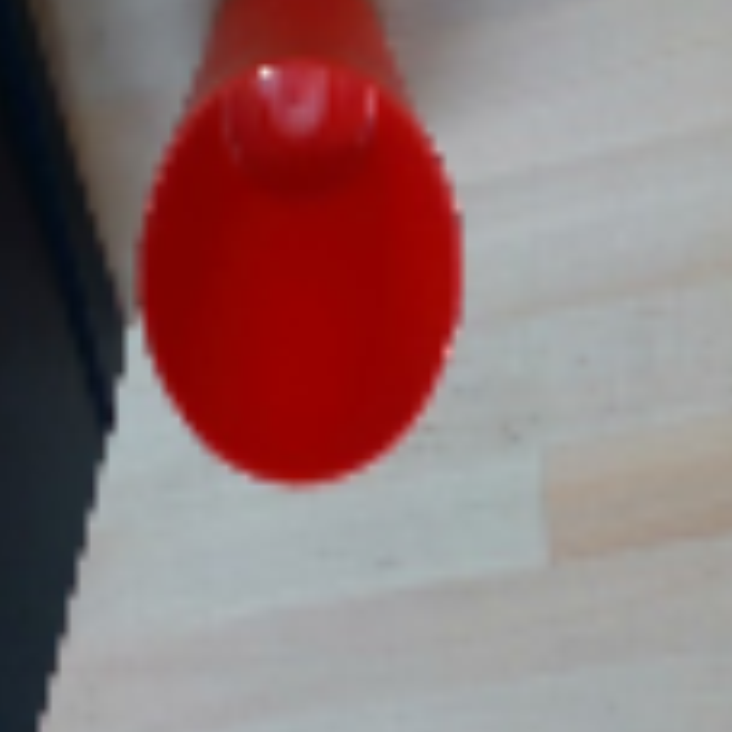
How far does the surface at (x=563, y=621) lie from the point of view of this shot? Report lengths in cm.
approx. 39.4 cm

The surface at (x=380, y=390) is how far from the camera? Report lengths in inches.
approx. 10.8 in

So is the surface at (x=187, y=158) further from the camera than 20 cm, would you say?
yep

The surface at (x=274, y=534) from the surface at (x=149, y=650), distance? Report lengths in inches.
approx. 2.1 in

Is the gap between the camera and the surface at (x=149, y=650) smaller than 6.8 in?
nope

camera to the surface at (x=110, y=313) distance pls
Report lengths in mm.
approx. 331 mm

